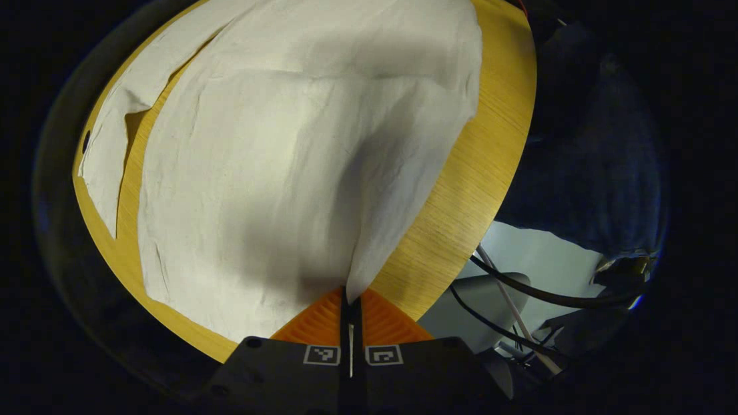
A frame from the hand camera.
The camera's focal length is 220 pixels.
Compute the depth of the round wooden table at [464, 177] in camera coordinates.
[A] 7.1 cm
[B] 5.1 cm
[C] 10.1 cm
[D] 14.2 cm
[D] 14.2 cm
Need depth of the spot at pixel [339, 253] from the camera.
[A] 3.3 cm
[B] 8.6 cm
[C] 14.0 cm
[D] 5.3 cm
[C] 14.0 cm
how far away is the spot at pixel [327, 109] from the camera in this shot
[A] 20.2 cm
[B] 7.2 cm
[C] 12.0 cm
[C] 12.0 cm
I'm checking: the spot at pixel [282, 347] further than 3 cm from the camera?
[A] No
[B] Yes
[B] Yes
